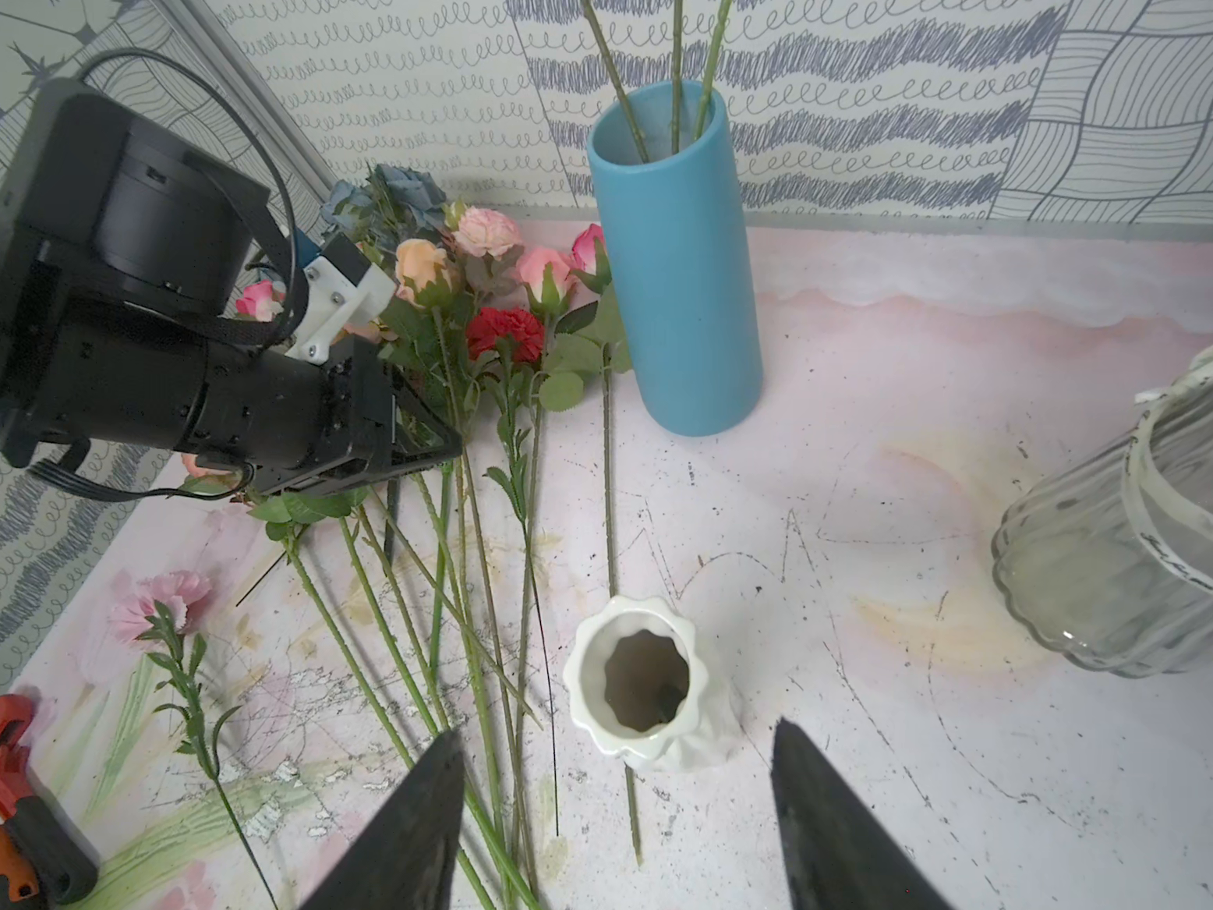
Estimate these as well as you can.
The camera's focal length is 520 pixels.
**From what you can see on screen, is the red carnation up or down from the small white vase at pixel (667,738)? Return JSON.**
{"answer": "up"}

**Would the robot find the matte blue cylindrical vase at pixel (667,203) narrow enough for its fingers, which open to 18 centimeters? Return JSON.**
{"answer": true}

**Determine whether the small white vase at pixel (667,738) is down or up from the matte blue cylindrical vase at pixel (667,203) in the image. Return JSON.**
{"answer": "down"}

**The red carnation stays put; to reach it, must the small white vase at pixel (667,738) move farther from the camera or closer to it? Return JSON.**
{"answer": "farther"}

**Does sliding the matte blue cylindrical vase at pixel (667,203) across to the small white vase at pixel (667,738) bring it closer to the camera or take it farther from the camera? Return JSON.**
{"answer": "closer"}

